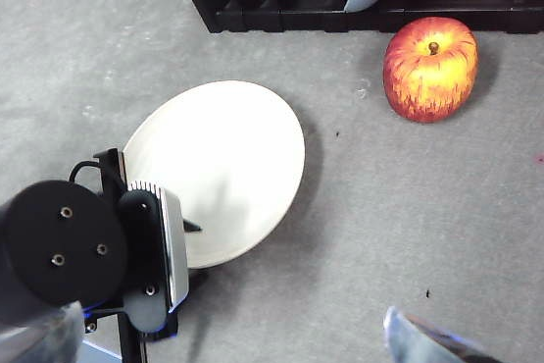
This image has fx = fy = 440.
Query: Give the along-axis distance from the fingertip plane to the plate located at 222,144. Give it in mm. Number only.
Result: 348
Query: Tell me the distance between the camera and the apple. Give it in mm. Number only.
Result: 332
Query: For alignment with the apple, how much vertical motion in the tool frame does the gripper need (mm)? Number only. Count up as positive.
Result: 76
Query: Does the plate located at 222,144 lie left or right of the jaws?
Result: left
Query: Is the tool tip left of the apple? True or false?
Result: true
